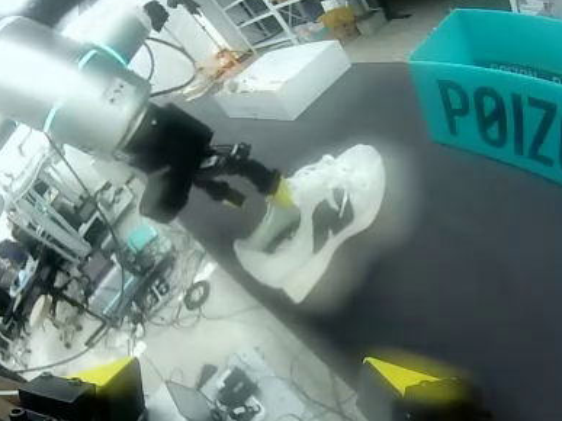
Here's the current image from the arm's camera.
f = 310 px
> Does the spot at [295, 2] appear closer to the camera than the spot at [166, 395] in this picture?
no
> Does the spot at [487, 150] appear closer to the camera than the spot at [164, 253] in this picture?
yes
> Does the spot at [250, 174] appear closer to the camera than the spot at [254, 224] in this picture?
yes
